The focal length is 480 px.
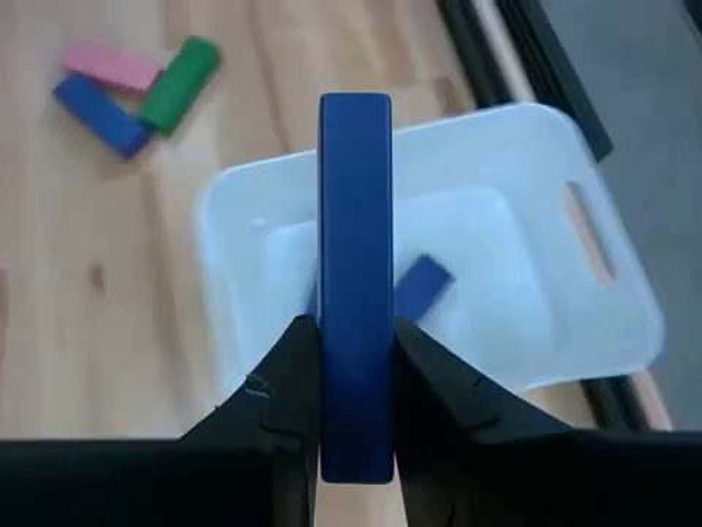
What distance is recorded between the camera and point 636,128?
1.314m

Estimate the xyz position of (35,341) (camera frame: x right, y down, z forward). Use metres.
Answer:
(-0.198, 0.049, 0.283)

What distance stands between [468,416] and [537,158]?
0.233 meters

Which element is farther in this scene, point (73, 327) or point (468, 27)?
point (468, 27)

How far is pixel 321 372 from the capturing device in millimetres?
85

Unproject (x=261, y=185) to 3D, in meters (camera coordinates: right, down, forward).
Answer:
(-0.048, -0.041, 0.249)

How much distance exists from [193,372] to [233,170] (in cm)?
12.9

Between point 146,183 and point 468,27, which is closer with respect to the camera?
point 146,183

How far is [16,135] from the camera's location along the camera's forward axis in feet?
1.054

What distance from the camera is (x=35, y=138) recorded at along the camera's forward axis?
32.1 centimetres

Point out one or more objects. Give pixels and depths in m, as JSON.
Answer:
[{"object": "white bin", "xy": [492, 161], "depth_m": 0.288}, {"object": "dark blue block", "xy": [356, 278], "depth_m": 0.091}]

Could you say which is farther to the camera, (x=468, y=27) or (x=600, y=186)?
(x=468, y=27)

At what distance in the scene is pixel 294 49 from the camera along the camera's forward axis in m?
0.350

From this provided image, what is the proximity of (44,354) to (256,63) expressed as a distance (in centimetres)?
24.6

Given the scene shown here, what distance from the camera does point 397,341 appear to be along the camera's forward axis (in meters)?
0.092

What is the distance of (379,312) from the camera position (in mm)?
91

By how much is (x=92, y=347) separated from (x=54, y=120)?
170 millimetres

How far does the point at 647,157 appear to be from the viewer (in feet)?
4.240
